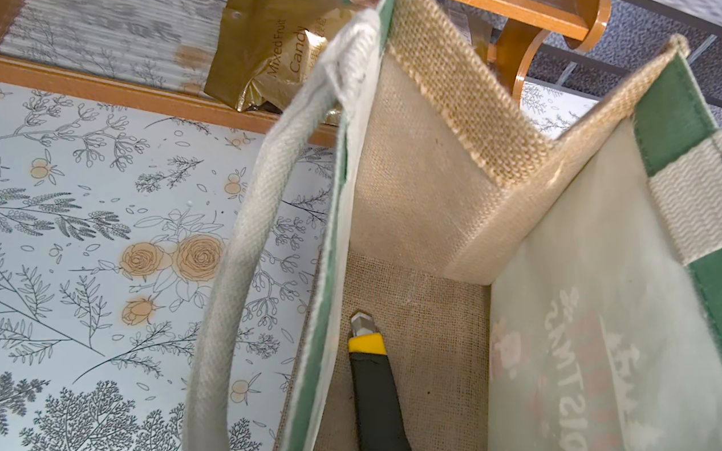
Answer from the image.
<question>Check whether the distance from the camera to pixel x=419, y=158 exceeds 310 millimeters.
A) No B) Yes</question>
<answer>A)</answer>
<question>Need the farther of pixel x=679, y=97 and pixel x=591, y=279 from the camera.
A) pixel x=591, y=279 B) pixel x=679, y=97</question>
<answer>A)</answer>
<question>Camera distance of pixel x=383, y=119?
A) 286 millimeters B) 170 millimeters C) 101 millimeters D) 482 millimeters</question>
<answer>B)</answer>
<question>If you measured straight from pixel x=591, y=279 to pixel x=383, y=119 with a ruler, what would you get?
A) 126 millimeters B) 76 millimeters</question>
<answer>A)</answer>
